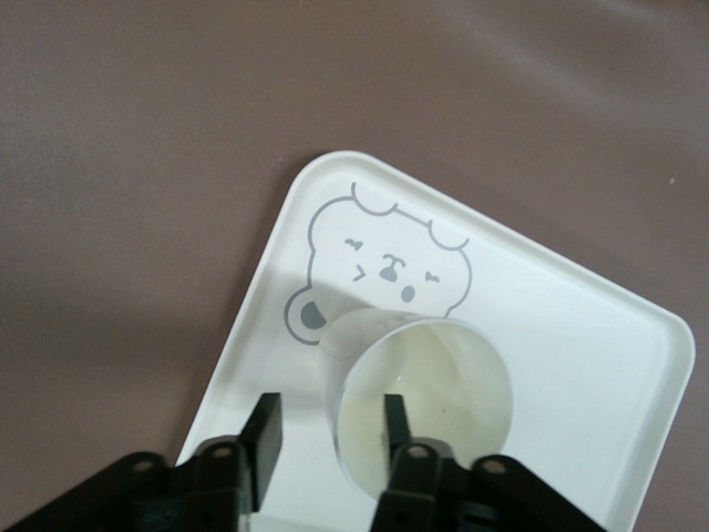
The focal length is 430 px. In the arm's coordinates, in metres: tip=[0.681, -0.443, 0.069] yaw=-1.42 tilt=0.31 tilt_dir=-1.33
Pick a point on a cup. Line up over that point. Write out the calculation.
Cup: pixel (439, 362)
Going straight down, the gripper lands at: (331, 433)
Offset right in the picture ~ 0.067 m
Offset up in the picture ~ 0.011 m
Picture right, in the arm's axes = (cos(yaw), sin(yaw)) = (cos(-1.42), sin(-1.42)) = (0.150, -0.989)
Picture up, in the arm's axes = (-sin(yaw), cos(yaw)) = (0.989, 0.150)
Move = offset right * picture right + offset up * picture up = 0.067 * (0.150, -0.989) + 0.011 * (0.989, 0.150) = (0.021, -0.065) m
Target = tip + move = (0.681, -0.443) + (0.021, -0.065) = (0.702, -0.508) m
Length of the move = sqrt(0.021**2 + (-0.065)**2) = 0.068 m
Lined up before moving (within 0.02 m)? 0.068 >= 0.02, so no
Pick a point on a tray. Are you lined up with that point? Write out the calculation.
Tray: pixel (599, 360)
Going straight down, the gripper lands at: (331, 433)
Offset right in the picture ~ 0.202 m
Offset up in the picture ~ -0.009 m, ignoring height (the point only appears above the landing spot because of the viewpoint)
Picture right, in the arm's axes = (cos(yaw), sin(yaw)) = (cos(-1.42), sin(-1.42)) = (0.150, -0.989)
Picture up, in the arm's axes = (-sin(yaw), cos(yaw)) = (0.989, 0.150)
Move = offset right * picture right + offset up * picture up = 0.202 * (0.150, -0.989) + (-0.009) * (0.989, 0.150) = (0.021, -0.201) m
Target = tip + move = (0.681, -0.443) + (0.021, -0.201) = (0.702, -0.644) m
Length of the move = sqrt(0.021**2 + (-0.201)**2) = 0.202 m
Lined up (within 0.02 m)? 0.202 >= 0.02, so no
